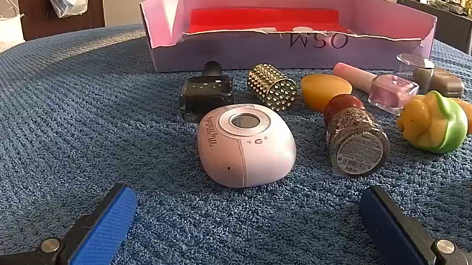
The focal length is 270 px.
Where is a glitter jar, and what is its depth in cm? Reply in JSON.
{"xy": [356, 137], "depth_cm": 12.0}
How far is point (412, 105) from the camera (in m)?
0.140
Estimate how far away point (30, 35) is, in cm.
69.5
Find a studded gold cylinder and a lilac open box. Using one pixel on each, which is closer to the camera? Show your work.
Studded gold cylinder: pixel (272, 87), depth: about 17.9 cm
Lilac open box: pixel (284, 48), depth: about 24.2 cm
Comparison: 17.9 < 24.2
Answer: studded gold cylinder
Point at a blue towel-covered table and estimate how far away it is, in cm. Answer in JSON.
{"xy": [29, 137], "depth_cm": 14.8}
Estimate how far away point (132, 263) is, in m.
0.083
